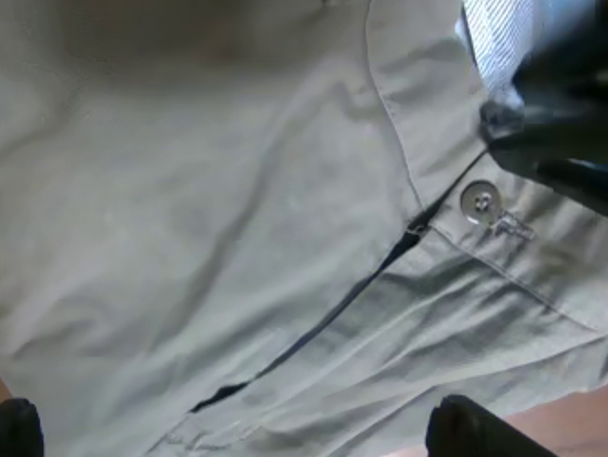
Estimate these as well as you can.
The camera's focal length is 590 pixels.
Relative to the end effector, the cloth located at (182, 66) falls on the left.
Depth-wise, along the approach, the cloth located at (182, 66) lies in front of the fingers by 11.1 centimeters.
